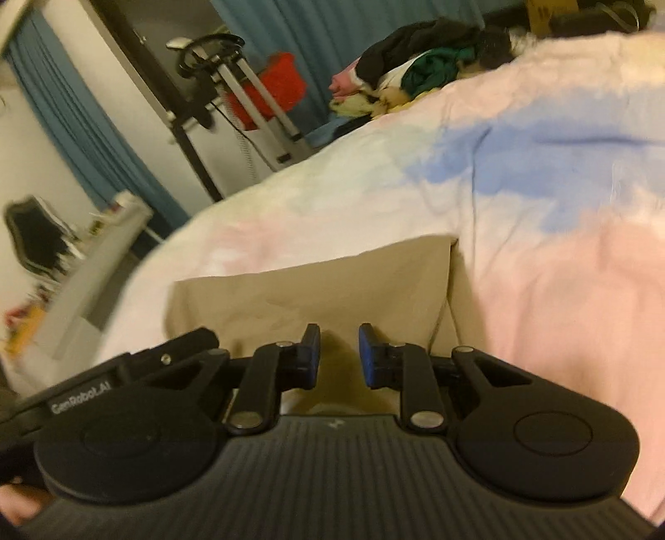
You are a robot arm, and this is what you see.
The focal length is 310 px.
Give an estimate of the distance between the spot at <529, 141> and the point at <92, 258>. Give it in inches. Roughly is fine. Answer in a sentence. It comes to 64 inches.
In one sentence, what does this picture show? A black gripper faces a folded tan cloth on a pastel-coloured bed cover, with a pile of clothes, blue curtains and a cluttered desk in the background.
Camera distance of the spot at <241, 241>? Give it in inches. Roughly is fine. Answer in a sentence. That's 17 inches.
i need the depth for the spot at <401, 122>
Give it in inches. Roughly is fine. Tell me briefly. About 17 inches from the camera.
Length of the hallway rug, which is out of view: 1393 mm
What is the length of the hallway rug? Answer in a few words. 1393 mm
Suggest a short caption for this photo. Gripper approaching a tan cloth
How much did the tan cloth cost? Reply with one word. Unknown
